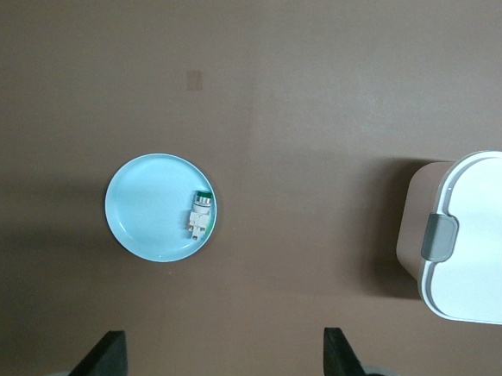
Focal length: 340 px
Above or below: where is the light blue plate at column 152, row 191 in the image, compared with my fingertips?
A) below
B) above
B) above
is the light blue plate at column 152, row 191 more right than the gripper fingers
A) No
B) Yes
A) No
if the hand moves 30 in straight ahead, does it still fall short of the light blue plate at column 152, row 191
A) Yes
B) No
B) No
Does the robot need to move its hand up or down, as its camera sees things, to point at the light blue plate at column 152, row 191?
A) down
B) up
B) up
